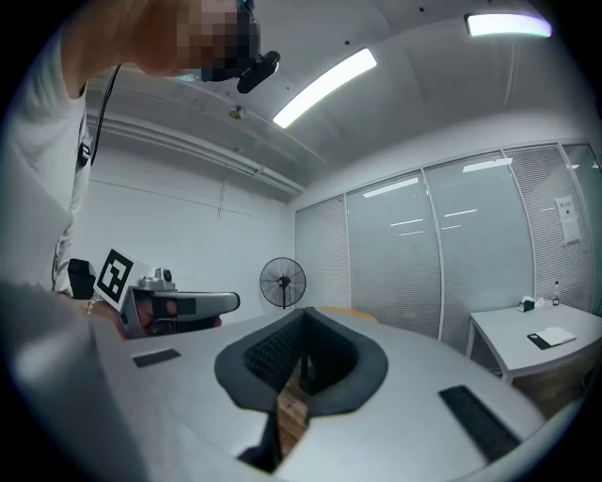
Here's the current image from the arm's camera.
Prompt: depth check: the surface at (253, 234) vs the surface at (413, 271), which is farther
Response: The surface at (253, 234).

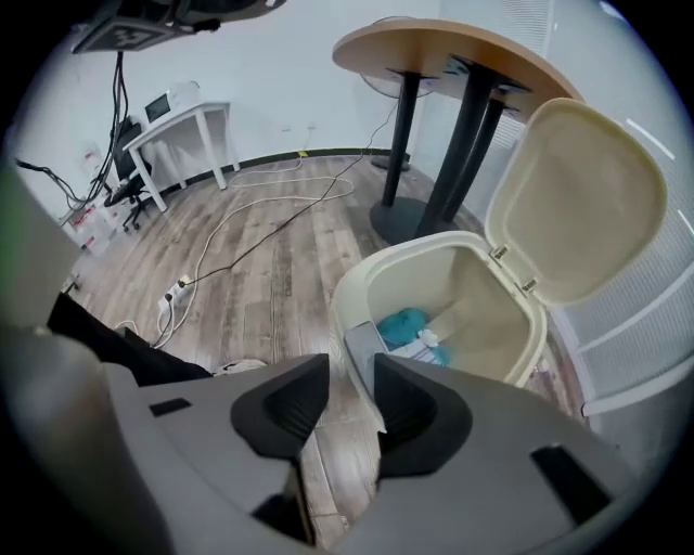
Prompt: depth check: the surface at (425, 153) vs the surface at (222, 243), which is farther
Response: The surface at (425, 153).

